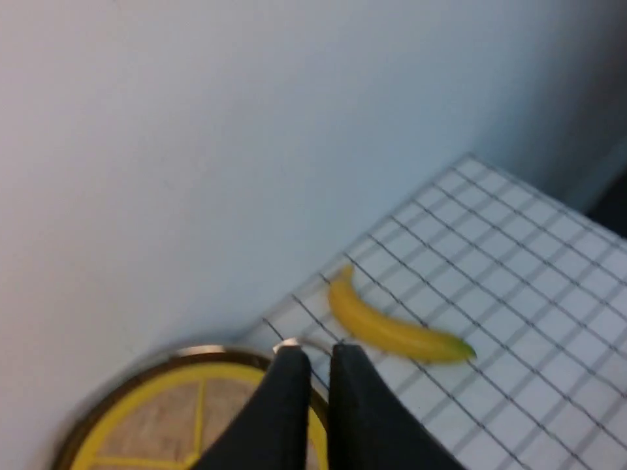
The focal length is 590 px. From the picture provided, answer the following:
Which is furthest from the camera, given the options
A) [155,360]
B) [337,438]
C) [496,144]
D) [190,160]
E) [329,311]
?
[496,144]

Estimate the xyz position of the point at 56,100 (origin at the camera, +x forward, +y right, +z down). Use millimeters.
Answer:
(350, -152, -79)

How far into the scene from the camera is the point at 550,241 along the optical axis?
0.80 m

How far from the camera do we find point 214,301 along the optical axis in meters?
0.58

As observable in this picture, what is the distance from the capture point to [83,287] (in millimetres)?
450

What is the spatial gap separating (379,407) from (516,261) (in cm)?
72.9

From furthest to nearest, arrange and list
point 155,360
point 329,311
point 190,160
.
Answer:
point 329,311
point 155,360
point 190,160

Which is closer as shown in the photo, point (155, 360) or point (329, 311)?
point (155, 360)

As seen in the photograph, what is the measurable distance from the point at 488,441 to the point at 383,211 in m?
0.29

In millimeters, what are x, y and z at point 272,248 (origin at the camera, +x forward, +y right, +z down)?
(602, -42, 14)

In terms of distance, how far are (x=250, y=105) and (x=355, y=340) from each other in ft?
1.05

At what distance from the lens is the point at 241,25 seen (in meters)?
0.41

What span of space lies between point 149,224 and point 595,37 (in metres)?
0.76

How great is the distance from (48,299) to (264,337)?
0.924 ft

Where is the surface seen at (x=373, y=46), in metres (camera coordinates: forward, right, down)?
(0.526, 0.053, -0.167)

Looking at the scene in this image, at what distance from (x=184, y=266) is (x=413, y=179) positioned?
34.0cm

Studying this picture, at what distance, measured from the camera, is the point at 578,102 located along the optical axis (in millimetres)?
1026

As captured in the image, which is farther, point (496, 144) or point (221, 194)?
point (496, 144)

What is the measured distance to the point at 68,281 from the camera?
17.17 inches

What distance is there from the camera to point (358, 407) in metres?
0.09

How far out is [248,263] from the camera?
0.59 m

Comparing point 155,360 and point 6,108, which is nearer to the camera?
point 6,108

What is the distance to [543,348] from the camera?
671mm
